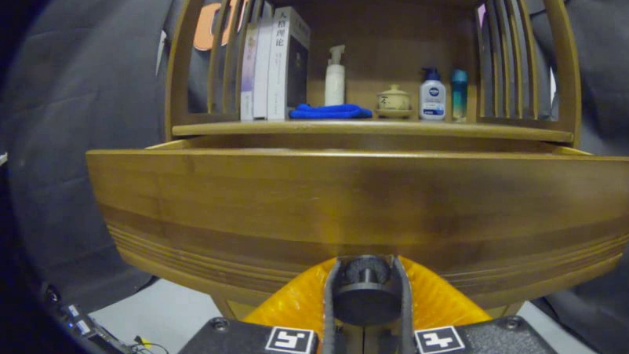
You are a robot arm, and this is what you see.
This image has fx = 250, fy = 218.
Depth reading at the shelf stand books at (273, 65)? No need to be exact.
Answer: 433 mm
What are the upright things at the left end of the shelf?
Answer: Books
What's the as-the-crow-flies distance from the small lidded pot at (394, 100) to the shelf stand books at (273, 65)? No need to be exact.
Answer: 257 mm
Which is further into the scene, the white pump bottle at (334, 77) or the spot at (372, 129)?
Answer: The white pump bottle
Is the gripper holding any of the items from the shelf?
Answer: No, it isn't holding any of the shelf items.
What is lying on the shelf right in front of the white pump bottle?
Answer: A bright blue cloth
